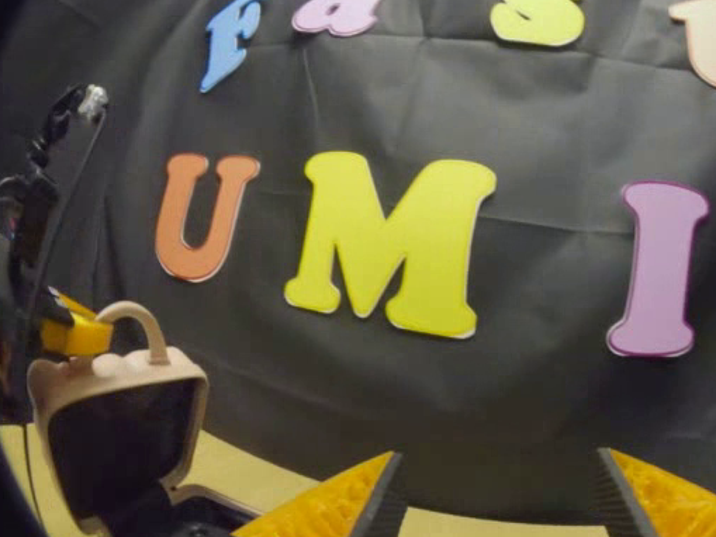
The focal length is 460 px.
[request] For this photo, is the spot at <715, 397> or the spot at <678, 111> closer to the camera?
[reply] the spot at <715, 397>
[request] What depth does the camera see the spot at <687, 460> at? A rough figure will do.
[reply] approximately 21 in
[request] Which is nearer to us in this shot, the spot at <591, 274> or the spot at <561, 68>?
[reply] the spot at <591, 274>
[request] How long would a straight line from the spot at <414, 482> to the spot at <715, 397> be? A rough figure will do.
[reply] approximately 22 in
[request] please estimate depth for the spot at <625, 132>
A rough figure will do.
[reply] approximately 26 in
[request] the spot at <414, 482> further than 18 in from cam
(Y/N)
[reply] Y
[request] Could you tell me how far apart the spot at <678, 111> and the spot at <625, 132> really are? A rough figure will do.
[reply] approximately 6 in
